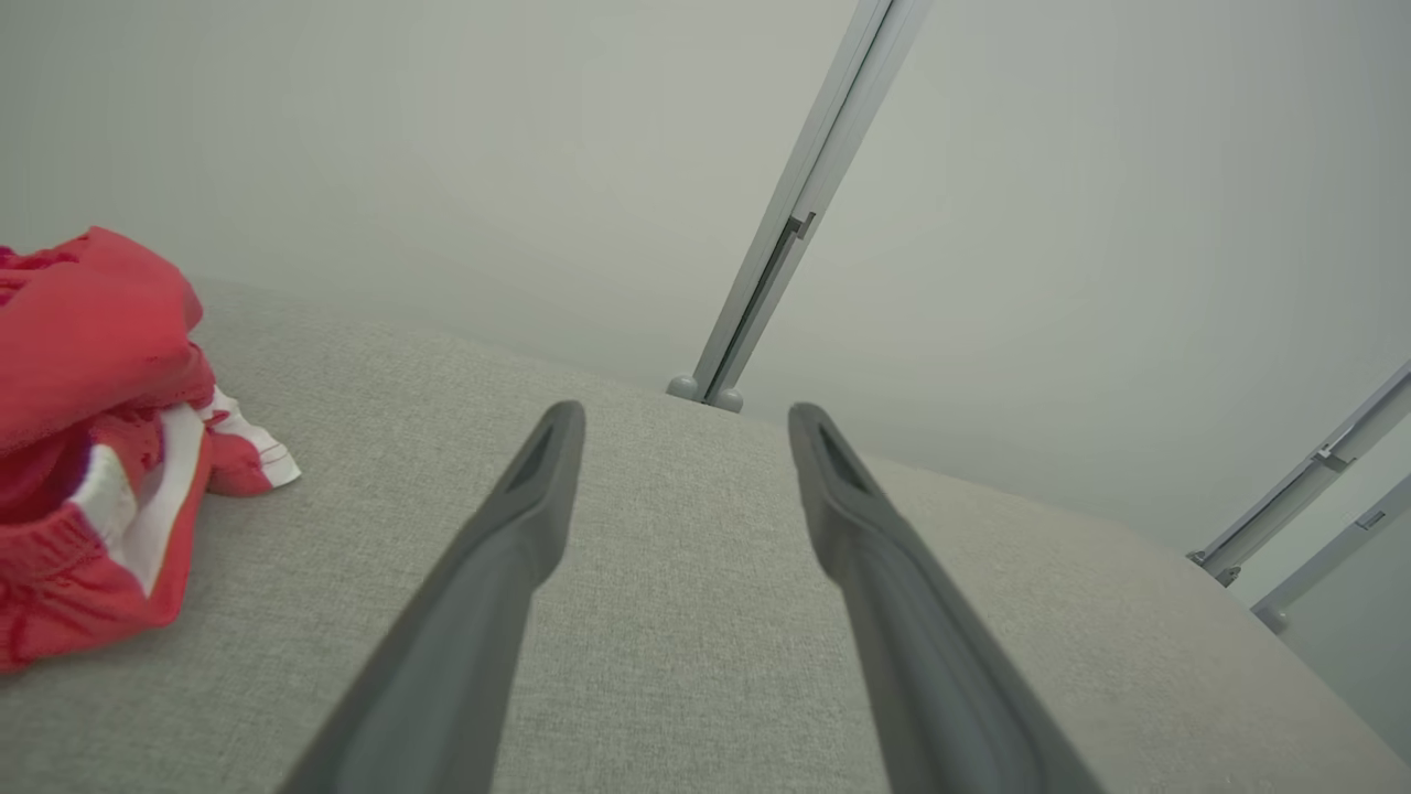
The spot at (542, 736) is 0.0 cm above the table.
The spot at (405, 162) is 4.2 cm above the table.
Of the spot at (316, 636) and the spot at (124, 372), the spot at (316, 636) is lower.
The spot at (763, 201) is 13.2 cm above the table.
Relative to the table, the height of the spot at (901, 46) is 32.8 cm.
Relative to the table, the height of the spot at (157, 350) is 9.2 cm.
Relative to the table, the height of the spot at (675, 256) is 3.6 cm.
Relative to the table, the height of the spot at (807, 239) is 10.8 cm.
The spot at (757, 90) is 23.6 cm above the table.
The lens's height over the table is 21.0 cm.
